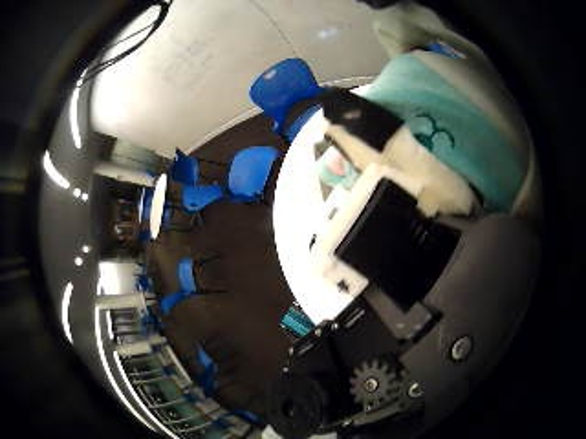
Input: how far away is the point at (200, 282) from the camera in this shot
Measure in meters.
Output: 2.087
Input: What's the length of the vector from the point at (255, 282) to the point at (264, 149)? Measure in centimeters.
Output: 150.6
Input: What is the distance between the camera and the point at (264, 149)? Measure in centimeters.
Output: 101.8
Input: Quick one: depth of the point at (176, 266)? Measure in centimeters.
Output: 263.4
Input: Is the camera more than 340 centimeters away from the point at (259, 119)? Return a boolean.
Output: False
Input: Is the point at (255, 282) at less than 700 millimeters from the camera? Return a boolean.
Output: False
